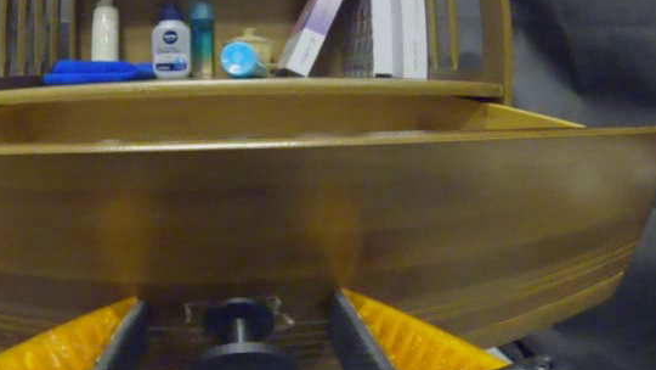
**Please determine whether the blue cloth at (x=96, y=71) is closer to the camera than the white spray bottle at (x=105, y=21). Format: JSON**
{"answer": true}

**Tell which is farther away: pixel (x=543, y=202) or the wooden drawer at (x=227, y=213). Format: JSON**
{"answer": "pixel (x=543, y=202)"}

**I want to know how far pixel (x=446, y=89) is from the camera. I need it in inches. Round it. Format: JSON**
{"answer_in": 14}

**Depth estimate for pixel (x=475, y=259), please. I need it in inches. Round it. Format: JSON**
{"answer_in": 7}

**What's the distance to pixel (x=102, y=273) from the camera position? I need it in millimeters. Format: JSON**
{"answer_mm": 126}

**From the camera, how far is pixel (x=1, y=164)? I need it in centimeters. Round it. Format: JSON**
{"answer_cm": 10}

